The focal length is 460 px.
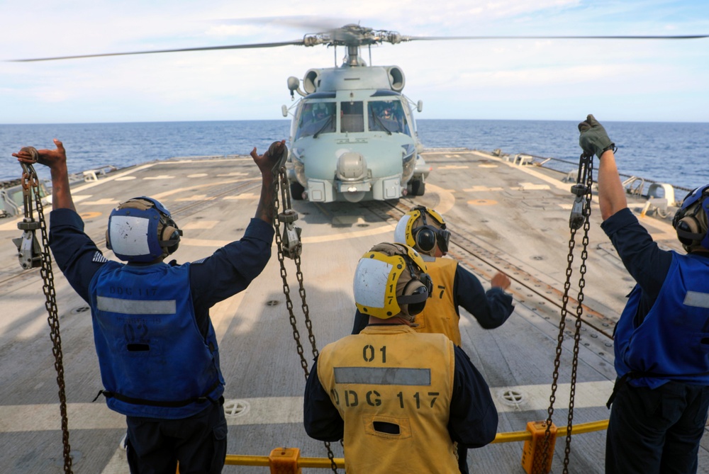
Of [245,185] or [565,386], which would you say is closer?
[565,386]

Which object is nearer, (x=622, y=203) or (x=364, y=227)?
(x=622, y=203)

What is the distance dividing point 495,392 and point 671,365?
88.9 inches

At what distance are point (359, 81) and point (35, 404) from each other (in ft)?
32.0

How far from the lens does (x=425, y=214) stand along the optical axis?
3.46 metres

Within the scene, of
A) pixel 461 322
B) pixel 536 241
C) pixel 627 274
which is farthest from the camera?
pixel 536 241

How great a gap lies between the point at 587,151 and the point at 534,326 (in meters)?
3.77

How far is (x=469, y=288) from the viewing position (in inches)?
122

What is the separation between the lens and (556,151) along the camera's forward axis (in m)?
64.3

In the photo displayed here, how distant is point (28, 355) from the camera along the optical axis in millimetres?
5680

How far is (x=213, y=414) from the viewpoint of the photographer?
2.86 metres

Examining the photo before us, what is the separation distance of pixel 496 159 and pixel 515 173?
514 centimetres

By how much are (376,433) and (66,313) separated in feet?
21.3

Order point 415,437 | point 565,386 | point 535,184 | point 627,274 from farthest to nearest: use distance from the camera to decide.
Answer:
point 535,184 → point 627,274 → point 565,386 → point 415,437

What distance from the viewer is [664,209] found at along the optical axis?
11.1 m

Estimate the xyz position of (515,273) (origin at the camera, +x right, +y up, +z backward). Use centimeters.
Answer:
(274, -63, -778)

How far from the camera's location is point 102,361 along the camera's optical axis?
2814 mm

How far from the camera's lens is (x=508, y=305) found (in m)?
3.15

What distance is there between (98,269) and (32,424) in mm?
2767

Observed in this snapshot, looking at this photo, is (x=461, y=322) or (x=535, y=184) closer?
(x=461, y=322)

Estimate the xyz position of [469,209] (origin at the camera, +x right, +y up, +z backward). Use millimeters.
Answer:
(3106, 745, -12359)

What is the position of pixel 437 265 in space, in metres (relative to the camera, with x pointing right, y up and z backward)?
(0.56, -0.19, -3.07)

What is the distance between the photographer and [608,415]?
4348 millimetres
